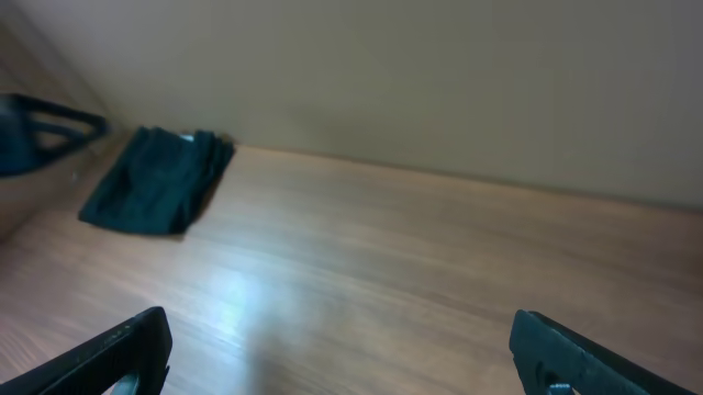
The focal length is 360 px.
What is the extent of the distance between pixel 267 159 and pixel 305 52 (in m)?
0.300

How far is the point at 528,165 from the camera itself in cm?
53.6

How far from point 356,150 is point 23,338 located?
26.15 inches

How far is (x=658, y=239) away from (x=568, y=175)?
13.8 cm

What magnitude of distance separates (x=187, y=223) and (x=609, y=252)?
2.294 feet

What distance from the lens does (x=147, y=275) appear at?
0.633 m

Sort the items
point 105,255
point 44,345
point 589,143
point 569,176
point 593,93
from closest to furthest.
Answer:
1. point 593,93
2. point 589,143
3. point 569,176
4. point 44,345
5. point 105,255

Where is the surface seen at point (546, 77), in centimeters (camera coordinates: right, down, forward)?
(23.2, -13.9, 41.4)

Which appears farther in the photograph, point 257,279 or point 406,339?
point 257,279

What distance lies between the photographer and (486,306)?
47.1cm

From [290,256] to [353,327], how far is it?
16.5 cm

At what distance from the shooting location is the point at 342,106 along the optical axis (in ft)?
1.919

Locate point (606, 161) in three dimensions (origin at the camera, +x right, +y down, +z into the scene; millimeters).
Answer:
(351, -47, 478)

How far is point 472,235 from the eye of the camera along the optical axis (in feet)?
1.779

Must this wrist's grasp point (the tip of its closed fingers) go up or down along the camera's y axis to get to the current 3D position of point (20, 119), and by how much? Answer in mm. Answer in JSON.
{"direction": "up", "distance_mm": 97}

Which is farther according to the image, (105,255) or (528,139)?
(105,255)

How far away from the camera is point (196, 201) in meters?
0.708

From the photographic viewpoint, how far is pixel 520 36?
388 millimetres

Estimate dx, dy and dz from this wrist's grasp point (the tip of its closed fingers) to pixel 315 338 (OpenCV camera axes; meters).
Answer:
(-0.045, 0.164, 0.401)

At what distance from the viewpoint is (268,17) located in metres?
0.493

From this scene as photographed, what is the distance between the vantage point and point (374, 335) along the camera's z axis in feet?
1.574

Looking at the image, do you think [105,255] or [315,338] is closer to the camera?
[315,338]

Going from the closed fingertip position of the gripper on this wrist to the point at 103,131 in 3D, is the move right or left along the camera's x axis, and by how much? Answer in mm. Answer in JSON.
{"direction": "left", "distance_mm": 238}

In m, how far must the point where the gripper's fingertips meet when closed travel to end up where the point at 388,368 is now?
0.403

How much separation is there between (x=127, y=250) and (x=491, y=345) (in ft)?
2.154

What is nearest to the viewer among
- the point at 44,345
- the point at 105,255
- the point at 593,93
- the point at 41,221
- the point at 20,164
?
the point at 20,164

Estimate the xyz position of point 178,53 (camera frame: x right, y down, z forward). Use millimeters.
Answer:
(-301, -255, 629)
